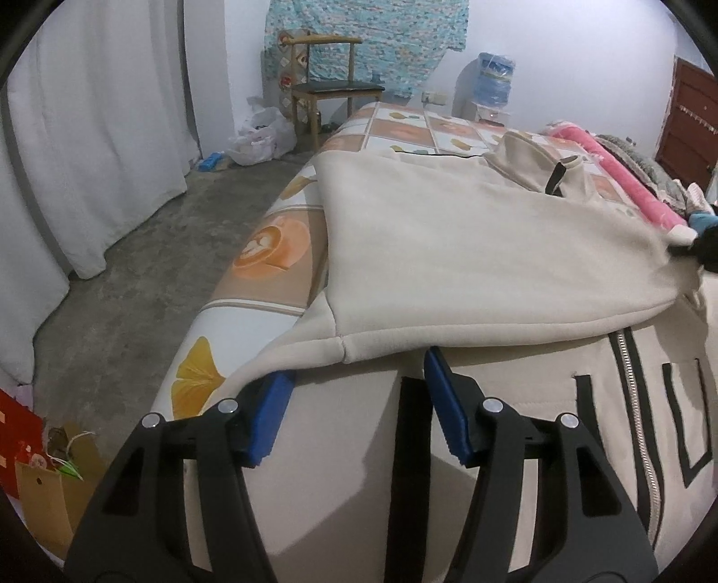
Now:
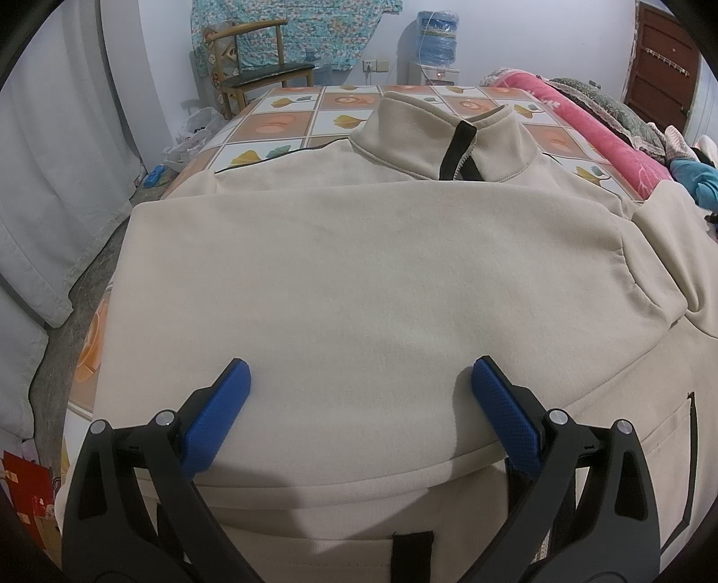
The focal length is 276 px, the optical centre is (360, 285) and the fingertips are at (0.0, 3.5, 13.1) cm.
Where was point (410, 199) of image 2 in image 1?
[537, 201]
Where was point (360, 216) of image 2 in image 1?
[513, 205]
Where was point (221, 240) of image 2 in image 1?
[429, 197]
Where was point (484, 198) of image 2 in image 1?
[574, 211]
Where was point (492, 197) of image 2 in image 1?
[578, 211]
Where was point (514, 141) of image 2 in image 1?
[583, 181]
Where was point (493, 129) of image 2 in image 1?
[573, 171]
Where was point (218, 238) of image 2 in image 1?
[425, 195]
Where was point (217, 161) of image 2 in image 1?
[370, 145]
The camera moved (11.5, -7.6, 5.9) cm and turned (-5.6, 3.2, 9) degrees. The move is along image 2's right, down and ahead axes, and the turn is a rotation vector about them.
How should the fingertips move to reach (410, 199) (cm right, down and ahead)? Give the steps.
Match in image 1: (537, 201)
Lens distortion: too large to triangulate
Depth by eye ≈ 16.1 cm
Right of the camera ≈ 3.0 cm
Down from the camera ≈ -5.3 cm
From the fingertips = (right, down, depth) - fingertips = (3.0, -5.3, 16.1) - (0.0, 3.5, 13.1) = (3.0, -8.8, 3.0) cm
If I closed now, would that point be between the fingertips? no
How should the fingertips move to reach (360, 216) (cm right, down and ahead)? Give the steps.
Match in image 1: (513, 205)
Lens distortion: too large to triangulate
Depth by eye ≈ 15.7 cm
Right of the camera = (x - centre x) · depth / focal length = (360 - 360) · 15.7 / 276 = 0.0 cm
Down from the camera = (y - centre y) · depth / focal length = (216 - 285) · 15.7 / 276 = -3.9 cm
From the fingertips = (right, down, depth) - fingertips = (0.0, -3.9, 15.7) - (0.0, 3.5, 13.1) = (0.0, -7.4, 2.6) cm
If I closed now, would that point be between the fingertips? no
